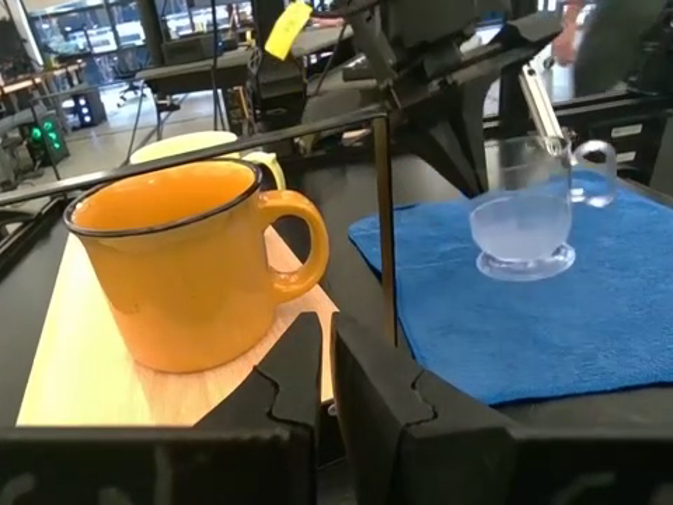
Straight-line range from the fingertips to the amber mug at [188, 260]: 126 mm.
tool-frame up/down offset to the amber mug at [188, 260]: Down by 21 mm.
